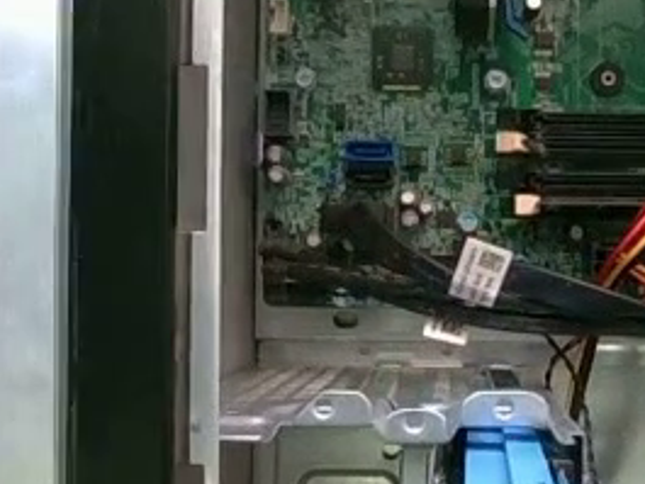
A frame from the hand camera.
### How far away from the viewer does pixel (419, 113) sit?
Approximately 33.5 centimeters

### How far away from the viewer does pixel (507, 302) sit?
Approximately 26.1 centimeters

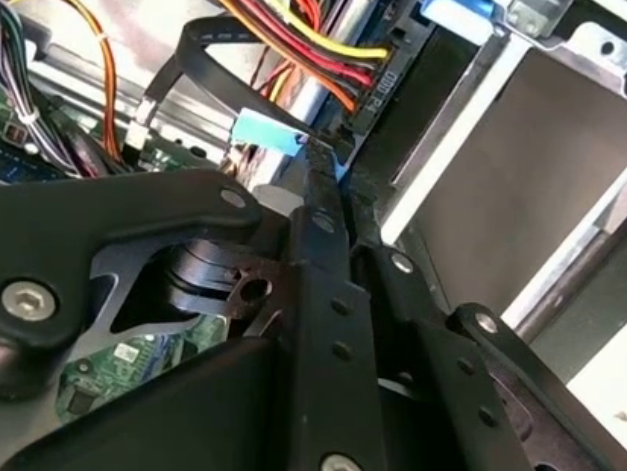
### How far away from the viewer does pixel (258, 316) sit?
Approximately 10.6 centimeters

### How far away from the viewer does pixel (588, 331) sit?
Approximately 16.7 centimeters

